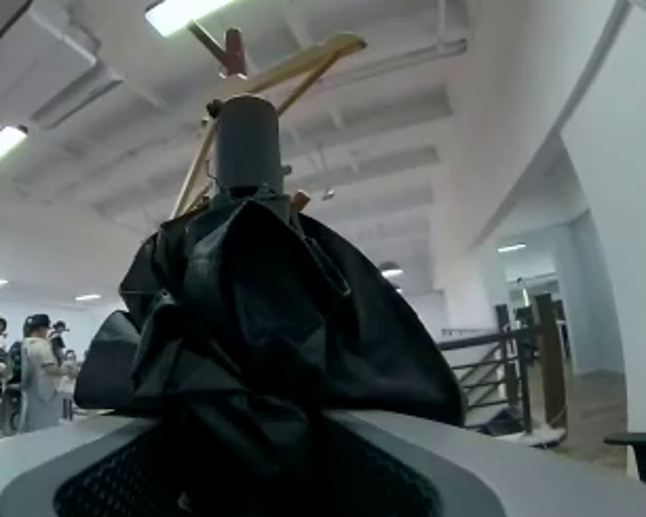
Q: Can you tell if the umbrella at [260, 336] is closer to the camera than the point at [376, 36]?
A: Yes
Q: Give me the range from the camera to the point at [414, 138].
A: 3.76 metres
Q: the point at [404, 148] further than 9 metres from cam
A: No
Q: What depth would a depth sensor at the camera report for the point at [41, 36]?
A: 1.02 metres
